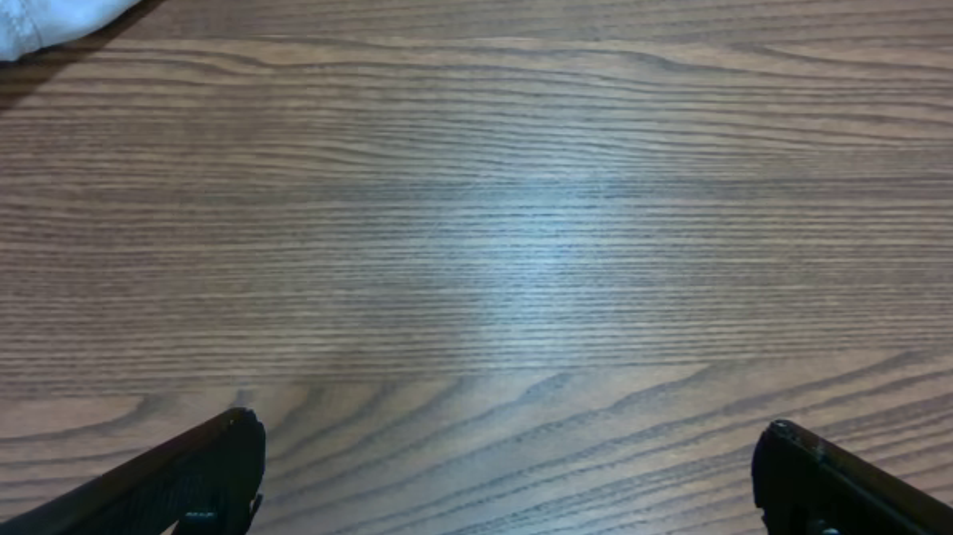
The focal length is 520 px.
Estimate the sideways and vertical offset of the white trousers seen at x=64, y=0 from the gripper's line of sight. Left by 18.2 cm, up by 7.3 cm.
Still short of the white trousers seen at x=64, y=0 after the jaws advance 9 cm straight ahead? Yes.
